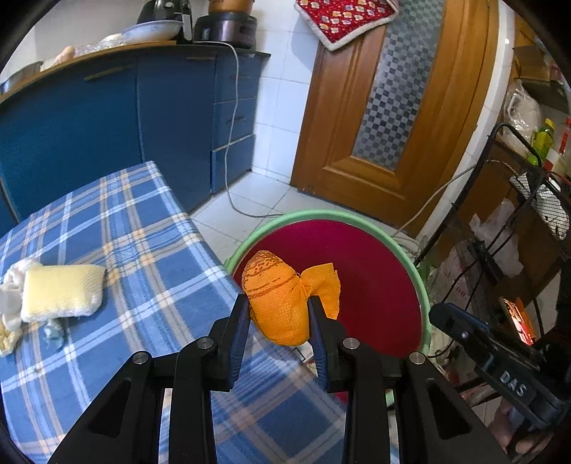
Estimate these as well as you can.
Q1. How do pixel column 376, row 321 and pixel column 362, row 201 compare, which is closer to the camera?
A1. pixel column 376, row 321

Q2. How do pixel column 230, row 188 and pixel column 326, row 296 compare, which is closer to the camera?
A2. pixel column 326, row 296

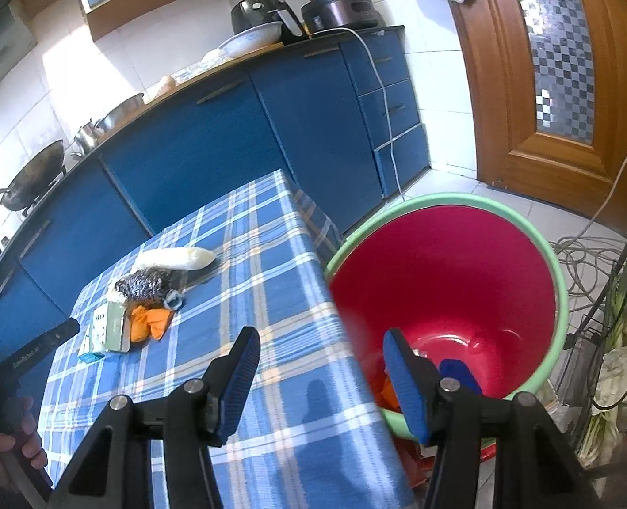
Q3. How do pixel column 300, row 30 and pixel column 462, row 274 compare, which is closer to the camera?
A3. pixel column 462, row 274

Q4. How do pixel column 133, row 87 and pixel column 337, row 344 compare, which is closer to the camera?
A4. pixel column 337, row 344

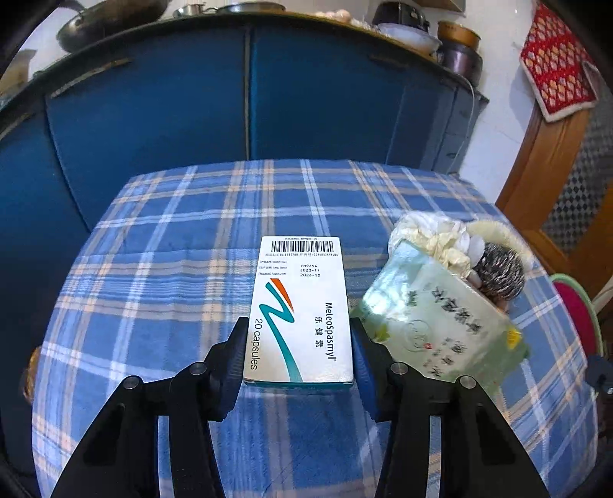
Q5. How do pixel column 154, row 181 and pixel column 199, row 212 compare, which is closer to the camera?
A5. pixel column 199, row 212

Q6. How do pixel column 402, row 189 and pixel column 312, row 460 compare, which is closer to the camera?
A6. pixel column 312, row 460

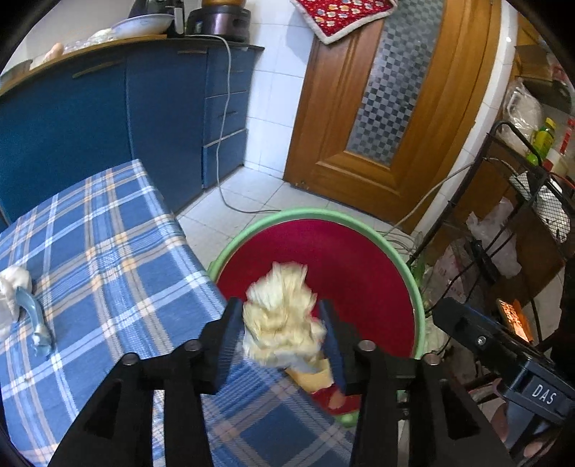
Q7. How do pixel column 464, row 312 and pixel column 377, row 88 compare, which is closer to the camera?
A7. pixel column 464, row 312

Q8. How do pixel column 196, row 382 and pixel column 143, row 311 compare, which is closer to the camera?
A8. pixel column 196, row 382

